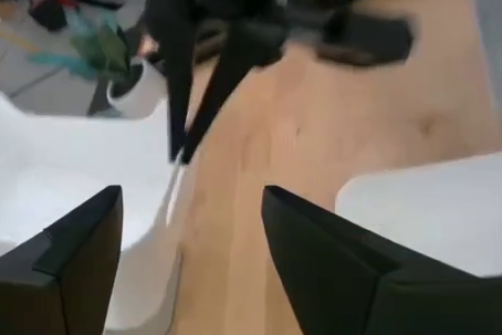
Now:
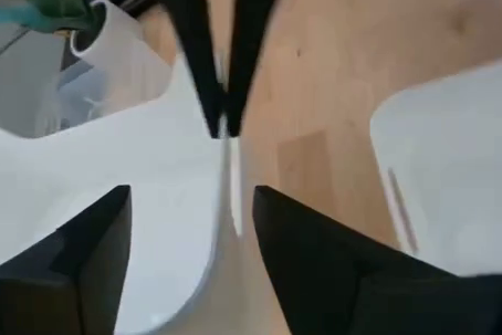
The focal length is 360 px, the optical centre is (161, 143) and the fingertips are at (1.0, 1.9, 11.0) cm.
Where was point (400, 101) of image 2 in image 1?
[360, 183]
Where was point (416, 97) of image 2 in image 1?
[372, 182]
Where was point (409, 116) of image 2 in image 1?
[368, 196]
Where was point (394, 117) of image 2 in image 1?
[354, 195]
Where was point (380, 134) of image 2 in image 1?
[343, 206]
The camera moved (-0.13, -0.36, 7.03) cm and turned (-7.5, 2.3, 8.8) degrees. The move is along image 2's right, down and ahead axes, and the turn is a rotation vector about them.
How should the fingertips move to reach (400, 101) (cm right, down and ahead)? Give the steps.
Match in image 1: (360, 183)
Lens distortion: small
Without the rotation = (360, 183) rotated by (7.5, -2.3, -8.8) degrees = (342, 106)
Disparity in x = 342 - 400 = -58 px
Pixels from centre = 342 - 161 = 181 px
Depth = (focal length * move right - pixels from centre * move ahead) / disparity = (360 * (-0.13) - 181 * 7.03) / (-58) = (-46.8 - 1272.43) / (-58) = -1319.23 / (-58) = 22.7 cm
Right of the camera: about 15.3 cm
Down from the camera: about -2.7 cm
From the fingertips = (right, down, depth) - fingertips = (15.3, -2.7, 22.7) - (1.0, 1.9, 11.0) = (14.3, -4.6, 11.7) cm
Would closing now pinch that exact spot? no
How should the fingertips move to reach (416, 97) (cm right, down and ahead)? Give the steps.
Match in image 1: (372, 182)
Lens distortion: small
Without the rotation = (372, 182) rotated by (7.5, -2.3, -8.8) degrees = (353, 104)
Disparity in x = 353 - 416 = -63 px
Pixels from centre = 353 - 161 = 192 px
Depth = (focal length * move right - pixels from centre * move ahead) / disparity = (360 * (-0.13) - 192 * 7.03) / (-63) = (-46.8 - 1349.76) / (-63) = -1396.56 / (-63) = 22.2 cm
Right of the camera: about 16.0 cm
Down from the camera: about -2.9 cm
From the fingertips = (right, down, depth) - fingertips = (16.0, -2.9, 22.2) - (1.0, 1.9, 11.0) = (15.0, -4.8, 11.2) cm
Would closing now pinch that exact spot? no
